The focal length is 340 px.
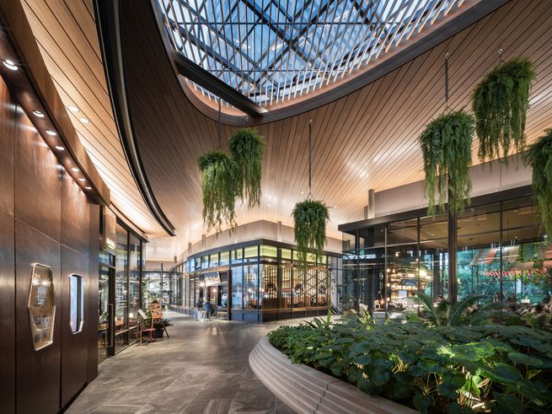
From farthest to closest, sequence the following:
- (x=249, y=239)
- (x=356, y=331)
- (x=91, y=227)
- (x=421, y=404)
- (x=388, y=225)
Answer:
(x=249, y=239)
(x=388, y=225)
(x=91, y=227)
(x=356, y=331)
(x=421, y=404)

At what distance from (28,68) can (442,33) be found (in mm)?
5214

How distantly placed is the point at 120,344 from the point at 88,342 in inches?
147

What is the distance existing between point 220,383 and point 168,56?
207 inches

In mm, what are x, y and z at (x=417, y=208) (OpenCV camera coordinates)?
(4858, 59, 11476)

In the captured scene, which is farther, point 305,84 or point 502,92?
point 305,84

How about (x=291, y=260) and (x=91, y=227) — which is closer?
(x=91, y=227)

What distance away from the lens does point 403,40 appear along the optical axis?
18.8 ft

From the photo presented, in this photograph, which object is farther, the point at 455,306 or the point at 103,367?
the point at 103,367

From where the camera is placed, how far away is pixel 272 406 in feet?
15.3

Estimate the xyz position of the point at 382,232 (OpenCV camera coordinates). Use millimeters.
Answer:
(3984, 949, 12573)

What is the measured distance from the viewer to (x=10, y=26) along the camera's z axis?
2.36m

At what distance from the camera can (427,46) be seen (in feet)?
17.0

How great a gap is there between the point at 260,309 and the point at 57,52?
15.2 m

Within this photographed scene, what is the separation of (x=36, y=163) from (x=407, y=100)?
618cm

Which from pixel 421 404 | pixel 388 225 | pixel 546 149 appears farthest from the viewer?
pixel 388 225

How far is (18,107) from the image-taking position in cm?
335

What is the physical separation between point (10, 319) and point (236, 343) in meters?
7.92

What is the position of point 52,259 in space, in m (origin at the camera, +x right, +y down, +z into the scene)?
(-2.84, 0.66, 4.35)

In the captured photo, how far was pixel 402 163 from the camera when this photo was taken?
9.84 m

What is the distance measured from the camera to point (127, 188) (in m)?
7.99

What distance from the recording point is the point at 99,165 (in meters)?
6.65

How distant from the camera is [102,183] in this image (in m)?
6.44
